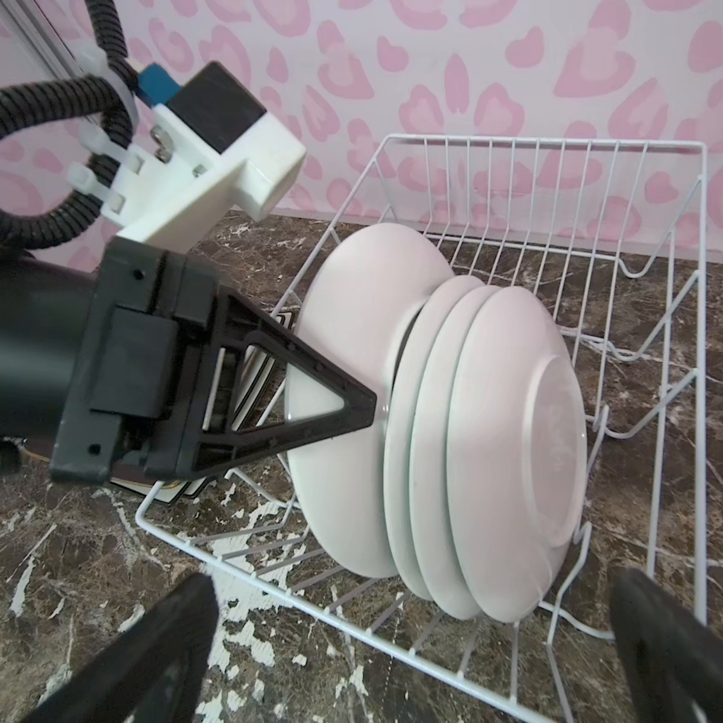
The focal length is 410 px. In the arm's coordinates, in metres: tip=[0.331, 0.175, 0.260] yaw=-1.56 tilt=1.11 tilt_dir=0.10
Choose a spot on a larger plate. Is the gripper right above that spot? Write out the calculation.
Larger plate: pixel (361, 326)
Where the gripper would land: (469, 652)
Offset right in the picture ≈ -0.031 m
Offset up in the picture ≈ 0.120 m
Picture right, in the arm's axes = (cos(yaw), sin(yaw)) = (cos(-1.56), sin(-1.56)) = (0.011, -1.000)
Picture up, in the arm's axes = (-sin(yaw), cos(yaw)) = (1.000, 0.011)
Move = offset right * picture right + offset up * picture up = -0.031 * (0.011, -1.000) + 0.120 * (1.000, 0.011) = (0.120, 0.032) m
Target = tip + move = (0.331, 0.175) + (0.120, 0.032) = (0.451, 0.207) m
Distance to move = sqrt(0.120^2 + 0.032^2) = 0.124 m
Lined up (within 0.02 m)? 0.124 >= 0.02, so no
